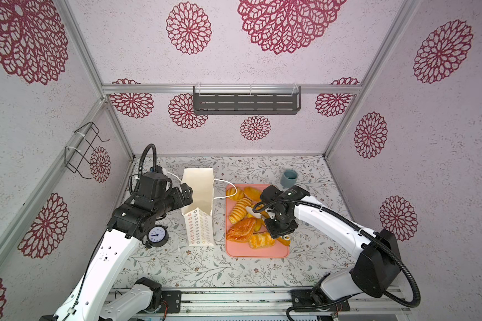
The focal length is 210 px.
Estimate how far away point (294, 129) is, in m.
1.160
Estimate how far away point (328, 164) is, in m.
1.266
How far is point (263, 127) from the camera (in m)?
1.146
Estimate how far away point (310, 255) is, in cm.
86.8
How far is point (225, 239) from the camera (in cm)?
89.8
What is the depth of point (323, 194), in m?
1.068
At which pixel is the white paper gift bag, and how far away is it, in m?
(198, 213), 0.724 m
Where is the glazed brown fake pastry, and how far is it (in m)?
(242, 231), 0.856 m
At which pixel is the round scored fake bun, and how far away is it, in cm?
(238, 194), 101.4 cm
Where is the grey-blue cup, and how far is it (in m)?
(288, 179), 1.048 m
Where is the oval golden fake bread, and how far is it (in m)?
(249, 191), 1.021 m
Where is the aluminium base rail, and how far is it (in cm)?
(275, 302), 76.9 cm
